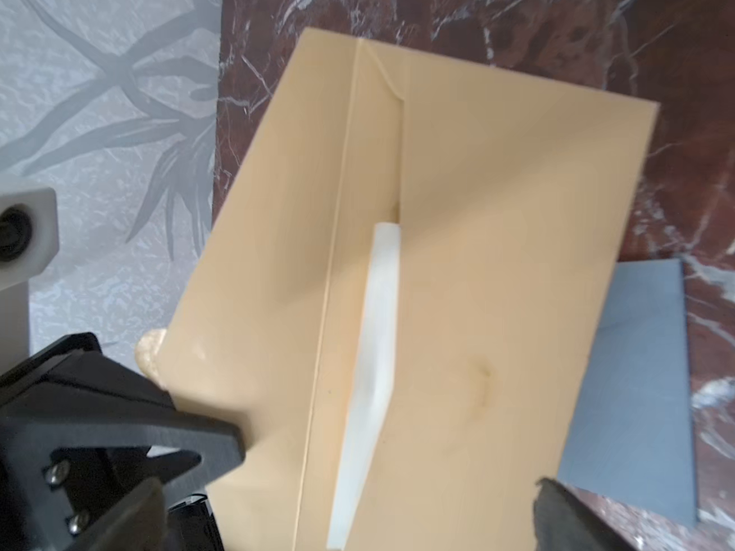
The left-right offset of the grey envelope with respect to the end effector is 5 in to the right.
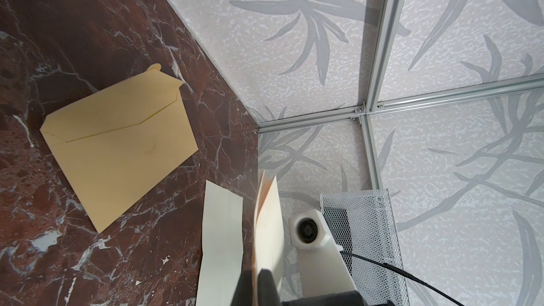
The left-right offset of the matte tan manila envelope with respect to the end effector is 7 in to the left.
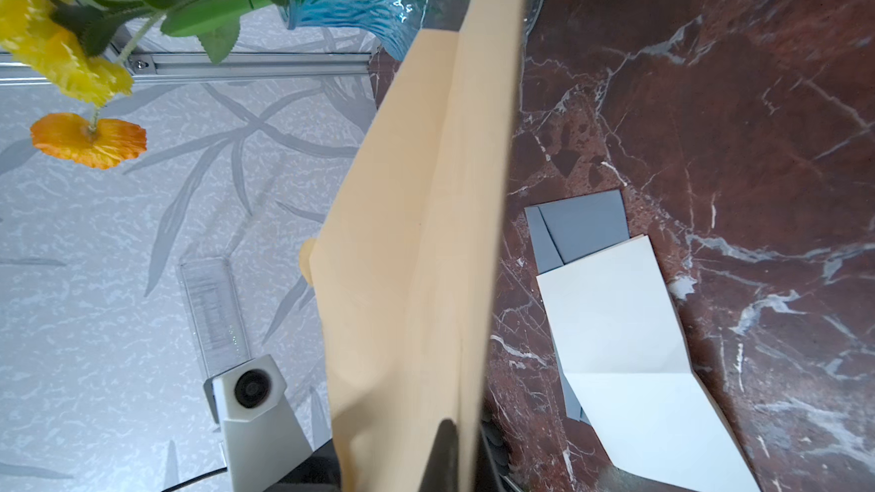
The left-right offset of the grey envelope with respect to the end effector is 4 in to the right.
